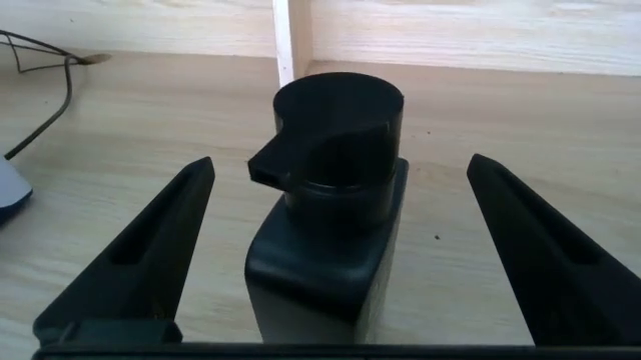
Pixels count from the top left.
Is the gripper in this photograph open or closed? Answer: The gripper is open.
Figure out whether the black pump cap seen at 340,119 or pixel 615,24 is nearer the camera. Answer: The black pump cap seen at 340,119.
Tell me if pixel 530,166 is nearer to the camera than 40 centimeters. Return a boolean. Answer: True
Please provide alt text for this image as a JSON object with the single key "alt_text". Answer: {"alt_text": "A black bottle with a spouted top stands on a pale wooden surface in front of a robotic gripper."}
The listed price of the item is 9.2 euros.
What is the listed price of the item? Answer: 9.2 euros
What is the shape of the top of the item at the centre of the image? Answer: It is roughly cylindrical, with an angular spout projecting to one side.
